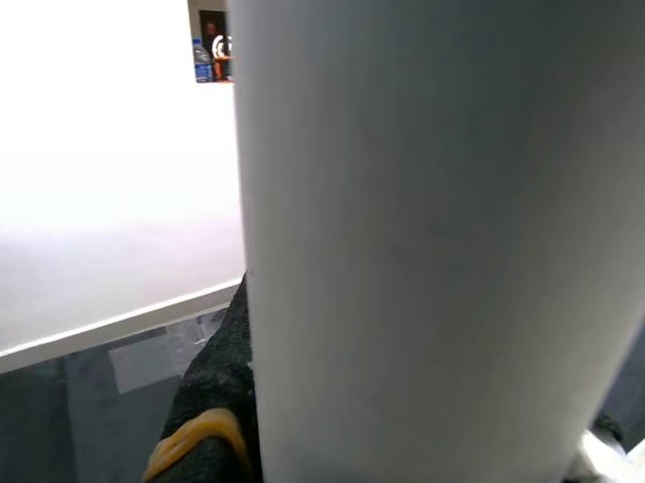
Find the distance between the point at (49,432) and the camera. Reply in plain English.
Around 27.2 centimeters.

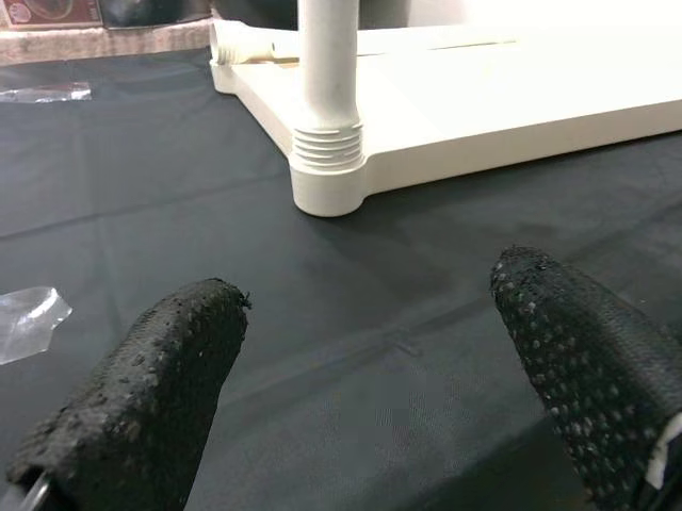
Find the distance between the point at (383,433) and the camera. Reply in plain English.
Around 17.4 centimeters.

